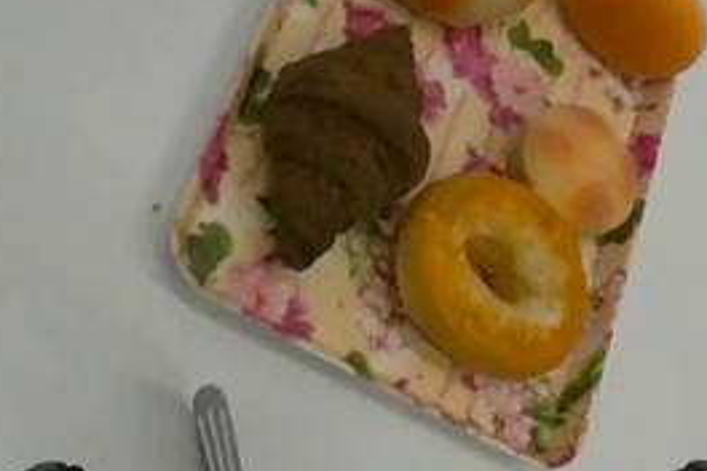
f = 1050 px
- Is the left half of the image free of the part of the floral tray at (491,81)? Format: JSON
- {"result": "yes"}
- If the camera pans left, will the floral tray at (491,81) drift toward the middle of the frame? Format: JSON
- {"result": "no"}
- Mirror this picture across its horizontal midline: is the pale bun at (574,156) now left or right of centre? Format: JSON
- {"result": "right"}
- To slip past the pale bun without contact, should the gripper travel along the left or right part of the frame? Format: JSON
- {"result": "left"}
